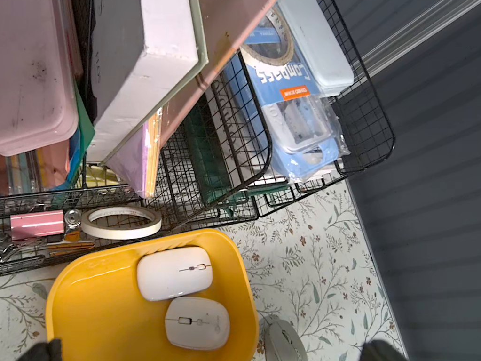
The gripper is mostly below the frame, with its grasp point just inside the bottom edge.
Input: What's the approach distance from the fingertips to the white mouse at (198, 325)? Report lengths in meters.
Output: Something like 0.212 meters.
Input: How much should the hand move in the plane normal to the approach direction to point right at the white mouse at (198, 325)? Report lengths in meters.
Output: Shift 0.008 meters to the left and 0.245 meters down.
